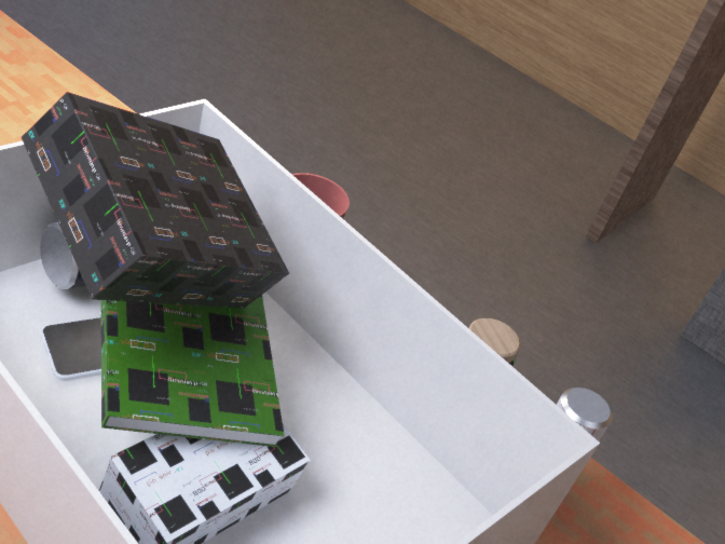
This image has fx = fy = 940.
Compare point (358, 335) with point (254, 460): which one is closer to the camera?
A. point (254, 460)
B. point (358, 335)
A
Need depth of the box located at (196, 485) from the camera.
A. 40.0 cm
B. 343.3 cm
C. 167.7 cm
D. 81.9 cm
D
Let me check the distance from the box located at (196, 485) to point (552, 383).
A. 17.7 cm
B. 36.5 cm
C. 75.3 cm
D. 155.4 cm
D
